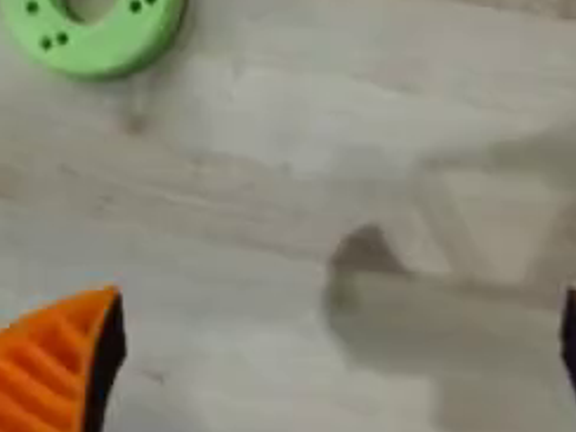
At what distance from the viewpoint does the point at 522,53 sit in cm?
41.0

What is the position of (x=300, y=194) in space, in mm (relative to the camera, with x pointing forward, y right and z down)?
(433, 7, -10)

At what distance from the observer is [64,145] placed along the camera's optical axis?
0.457m

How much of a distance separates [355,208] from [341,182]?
0.048 ft

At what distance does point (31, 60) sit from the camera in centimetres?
45.8

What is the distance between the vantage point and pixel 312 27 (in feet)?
1.409

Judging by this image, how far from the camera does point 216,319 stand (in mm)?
444

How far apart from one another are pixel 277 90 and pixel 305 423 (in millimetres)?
169

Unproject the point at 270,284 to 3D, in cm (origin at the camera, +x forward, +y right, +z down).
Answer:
(43.8, -0.9, 3.5)

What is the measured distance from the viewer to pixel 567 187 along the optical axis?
0.407 metres

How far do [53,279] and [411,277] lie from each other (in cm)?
18.8

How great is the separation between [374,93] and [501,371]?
15.1cm

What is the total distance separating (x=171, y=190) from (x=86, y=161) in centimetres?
4.7

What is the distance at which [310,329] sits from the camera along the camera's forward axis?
434mm

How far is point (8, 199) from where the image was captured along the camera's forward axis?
464mm

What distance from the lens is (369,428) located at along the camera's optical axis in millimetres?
430

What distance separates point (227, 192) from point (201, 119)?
39 mm

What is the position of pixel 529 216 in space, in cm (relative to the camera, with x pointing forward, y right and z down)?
(41.1, 11.7, 0.0)
